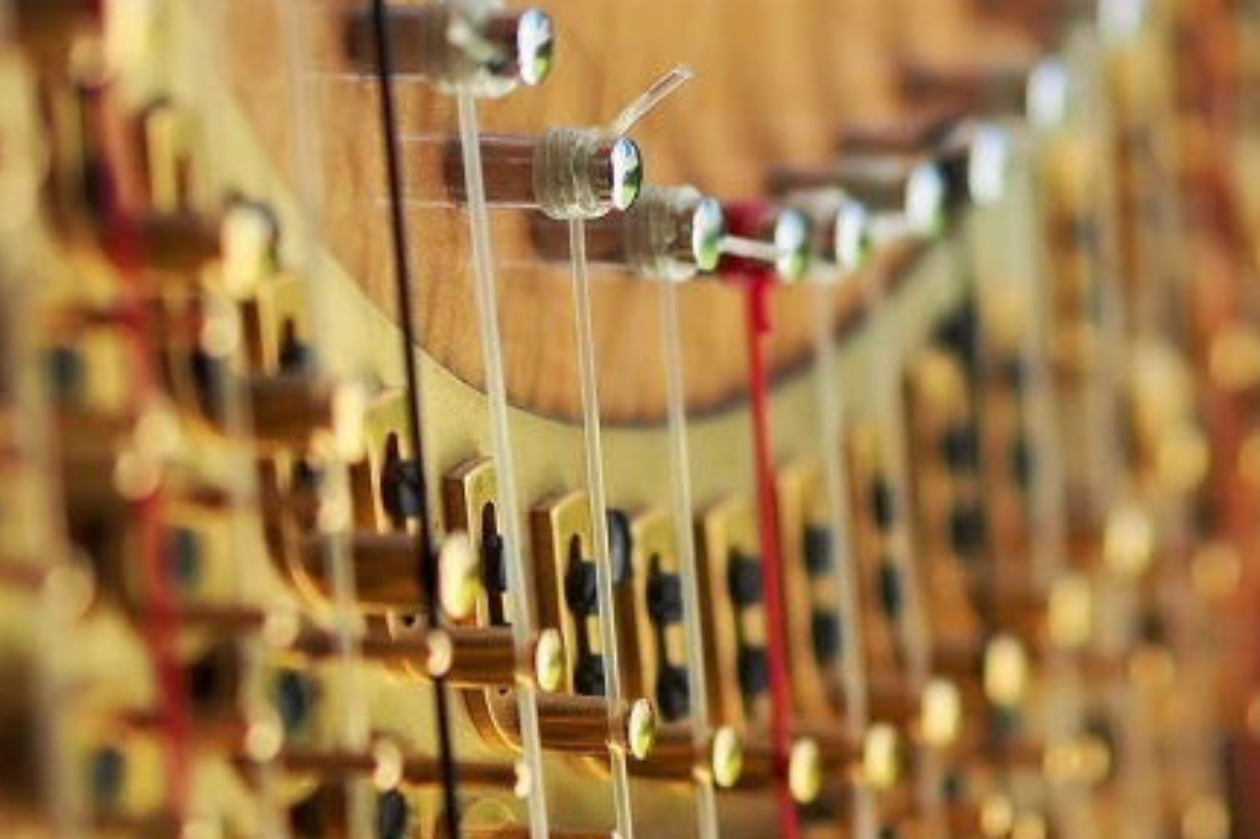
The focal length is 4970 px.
the brass tuning pin at column 454, row 45 further than 70 centimetres from cam Answer: No.
Give me the range from the camera to the surface at column 244, row 343. Roughly is fine. Don't use digits. Answer: Forty-seven centimetres.
Measure the straight-line distance from the surface at column 247, row 165 to the brass tuning pin at column 454, row 45. Roughly is fine. Don't use digits. Answer: Three centimetres.
More than 60 centimetres between the camera and the surface at column 36, row 779? Answer: No.
Which is closer: the surface at column 916, row 285, the surface at column 247, row 165? Answer: The surface at column 247, row 165.
Between the surface at column 244, row 343 and the surface at column 36, row 779, how far is it? Roughly is fine. Don't use digits. Answer: Six centimetres.
